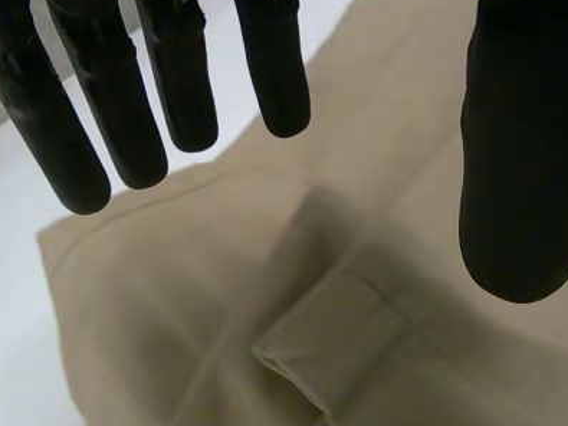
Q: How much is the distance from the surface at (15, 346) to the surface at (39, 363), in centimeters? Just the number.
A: 3.1
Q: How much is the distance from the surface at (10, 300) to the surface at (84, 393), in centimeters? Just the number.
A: 12.9
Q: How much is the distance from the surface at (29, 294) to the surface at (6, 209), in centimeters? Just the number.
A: 15.2
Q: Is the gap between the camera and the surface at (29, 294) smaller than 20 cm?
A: Nope.
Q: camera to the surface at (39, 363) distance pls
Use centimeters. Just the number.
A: 27.8
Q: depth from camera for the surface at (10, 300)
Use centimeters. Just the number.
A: 34.1
